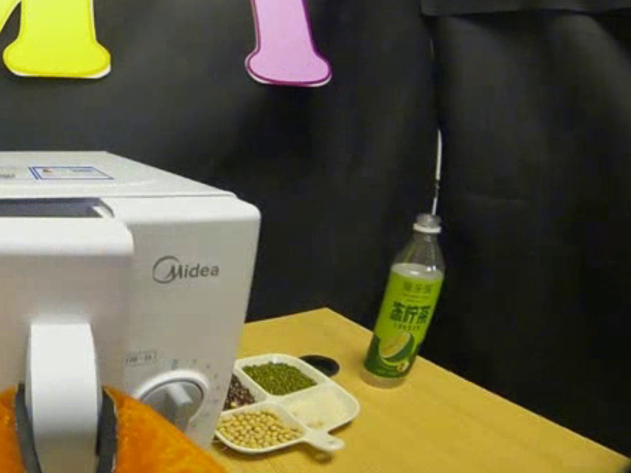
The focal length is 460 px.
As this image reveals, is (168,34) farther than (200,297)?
Yes

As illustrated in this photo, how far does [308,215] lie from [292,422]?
43.5cm

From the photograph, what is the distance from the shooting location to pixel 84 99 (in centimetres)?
50.0

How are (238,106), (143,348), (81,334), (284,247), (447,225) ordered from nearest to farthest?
(81,334) < (143,348) < (238,106) < (284,247) < (447,225)

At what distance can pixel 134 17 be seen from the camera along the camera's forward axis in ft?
1.718

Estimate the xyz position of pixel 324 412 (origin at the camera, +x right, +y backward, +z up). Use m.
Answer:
(0.025, -0.408, -0.182)

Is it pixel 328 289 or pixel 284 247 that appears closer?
pixel 284 247

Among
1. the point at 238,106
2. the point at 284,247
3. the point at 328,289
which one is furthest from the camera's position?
the point at 328,289

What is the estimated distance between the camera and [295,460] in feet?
1.132

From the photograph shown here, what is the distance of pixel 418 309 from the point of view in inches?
17.99

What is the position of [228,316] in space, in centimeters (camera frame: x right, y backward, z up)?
(-3.7, -19.8, -4.0)

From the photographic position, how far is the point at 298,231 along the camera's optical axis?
0.752 m

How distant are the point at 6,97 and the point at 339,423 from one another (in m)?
0.557

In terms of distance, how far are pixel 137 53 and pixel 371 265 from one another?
59.5 cm

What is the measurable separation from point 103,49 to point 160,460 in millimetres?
584

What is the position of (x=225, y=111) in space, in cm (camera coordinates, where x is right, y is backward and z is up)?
(-12.1, -62.5, 20.1)

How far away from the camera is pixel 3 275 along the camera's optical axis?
11.0cm

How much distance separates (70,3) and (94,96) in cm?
15.4

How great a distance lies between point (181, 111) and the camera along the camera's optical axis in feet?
1.915

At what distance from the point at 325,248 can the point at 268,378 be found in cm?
37.7

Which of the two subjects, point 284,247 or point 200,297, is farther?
point 284,247

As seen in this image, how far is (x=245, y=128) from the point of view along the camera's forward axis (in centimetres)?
65.2

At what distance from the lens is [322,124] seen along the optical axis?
74.3 centimetres
